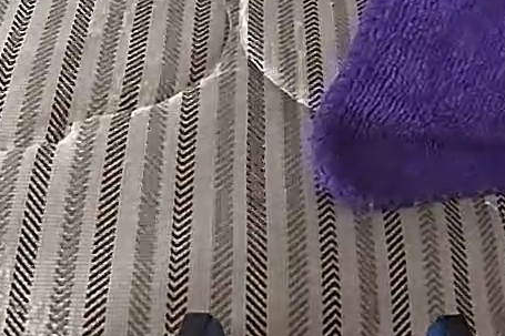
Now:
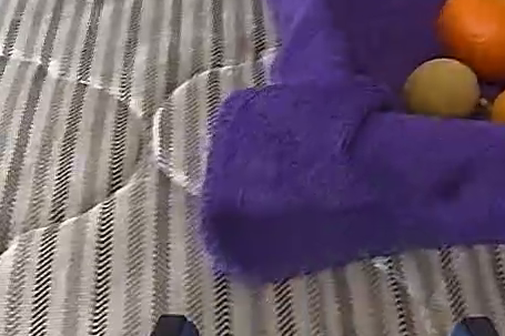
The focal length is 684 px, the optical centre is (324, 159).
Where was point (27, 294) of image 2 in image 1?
[90, 195]
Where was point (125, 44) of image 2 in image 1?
out of view
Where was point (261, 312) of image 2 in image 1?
[369, 243]
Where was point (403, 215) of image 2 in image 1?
out of view
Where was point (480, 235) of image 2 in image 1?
out of view
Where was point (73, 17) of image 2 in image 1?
out of view
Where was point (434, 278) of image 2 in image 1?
out of view
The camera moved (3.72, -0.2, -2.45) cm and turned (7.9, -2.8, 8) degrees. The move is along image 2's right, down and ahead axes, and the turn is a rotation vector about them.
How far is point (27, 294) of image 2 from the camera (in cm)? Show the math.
In image 1: (90, 195)
Lens distortion: too large to triangulate
Depth: about 16.3 cm
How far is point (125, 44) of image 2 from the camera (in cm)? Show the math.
In image 1: out of view, so can't triangulate
Depth: about 24.0 cm
